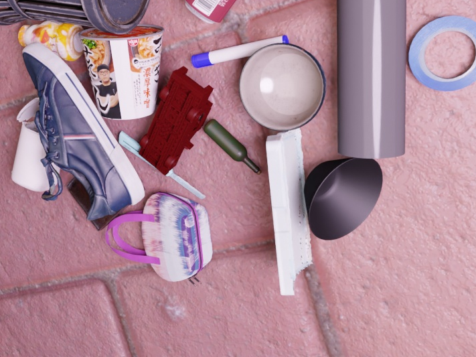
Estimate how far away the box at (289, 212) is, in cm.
80.9
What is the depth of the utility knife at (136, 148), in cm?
95.3
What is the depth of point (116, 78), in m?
0.843
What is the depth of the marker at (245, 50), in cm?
87.0
